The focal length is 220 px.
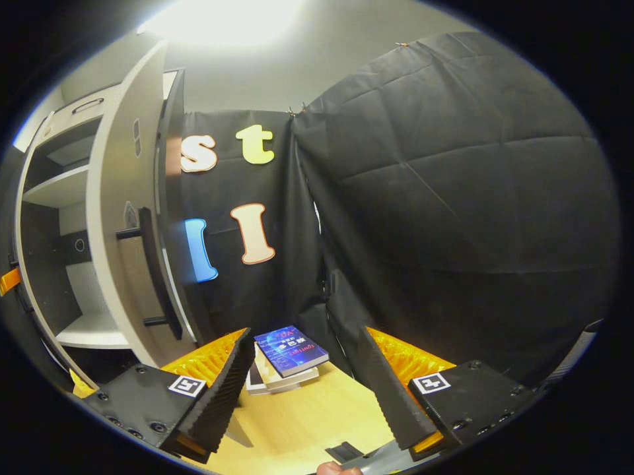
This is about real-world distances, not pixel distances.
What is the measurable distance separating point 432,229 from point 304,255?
2.178ft

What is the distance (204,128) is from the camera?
819 millimetres

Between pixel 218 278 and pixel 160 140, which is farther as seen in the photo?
pixel 218 278

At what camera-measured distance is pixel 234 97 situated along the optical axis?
3.035 ft

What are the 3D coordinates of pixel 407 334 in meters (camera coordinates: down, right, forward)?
(0.436, 0.366, 0.710)

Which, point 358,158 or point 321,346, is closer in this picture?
point 358,158

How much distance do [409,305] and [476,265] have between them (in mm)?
326

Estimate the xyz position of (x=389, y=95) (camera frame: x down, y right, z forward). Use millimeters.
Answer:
(-540, 254, 531)

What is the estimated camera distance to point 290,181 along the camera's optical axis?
42.38 inches

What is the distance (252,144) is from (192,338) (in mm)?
1019

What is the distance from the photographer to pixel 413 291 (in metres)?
0.670

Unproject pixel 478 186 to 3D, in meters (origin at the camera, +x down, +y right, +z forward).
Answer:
(-0.147, 0.407, 0.404)

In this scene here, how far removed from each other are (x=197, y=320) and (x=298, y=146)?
106.4cm

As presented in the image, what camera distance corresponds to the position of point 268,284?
1007 mm

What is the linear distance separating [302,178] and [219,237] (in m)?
0.539

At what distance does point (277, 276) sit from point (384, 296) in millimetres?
535

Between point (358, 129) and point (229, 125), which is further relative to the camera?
point (229, 125)

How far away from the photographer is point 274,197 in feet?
3.392

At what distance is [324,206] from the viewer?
997 millimetres

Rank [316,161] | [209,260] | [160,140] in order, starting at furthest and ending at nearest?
[316,161] > [209,260] > [160,140]

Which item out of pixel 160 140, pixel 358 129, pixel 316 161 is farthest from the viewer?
pixel 316 161

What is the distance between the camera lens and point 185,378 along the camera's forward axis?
2.34 inches

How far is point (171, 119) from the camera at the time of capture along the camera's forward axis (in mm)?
304
